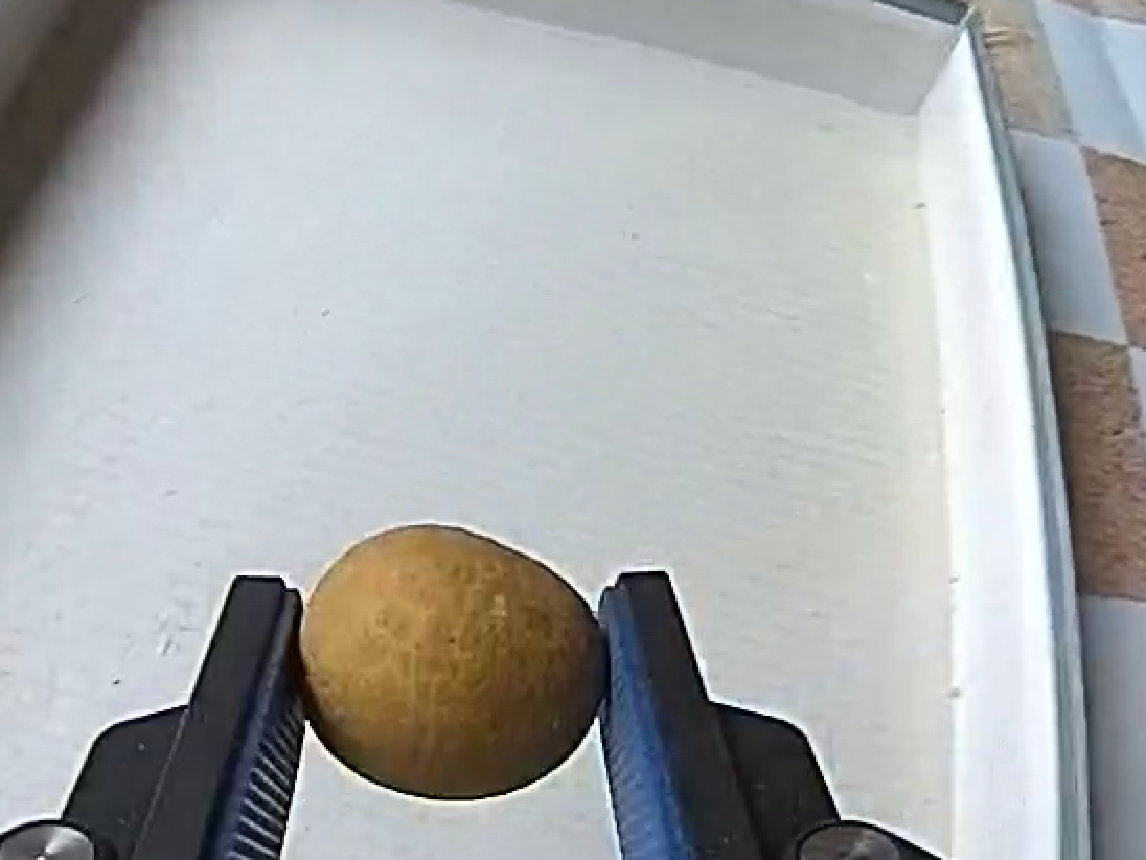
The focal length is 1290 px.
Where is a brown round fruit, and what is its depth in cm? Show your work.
Pixel: (452, 664)
Endpoints: (300, 663), (605, 663)
Size in pixels = 605 - 300 = 305 px
Real size ≈ 2.7 cm
Depth = focal length × real size / size in pixels = 1290 × 2.7 / 305 = 11.4 cm
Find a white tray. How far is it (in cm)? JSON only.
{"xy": [1015, 360], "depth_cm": 22.0}
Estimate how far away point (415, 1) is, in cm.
30.2
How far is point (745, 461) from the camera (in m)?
0.23
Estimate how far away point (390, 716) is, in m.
0.10
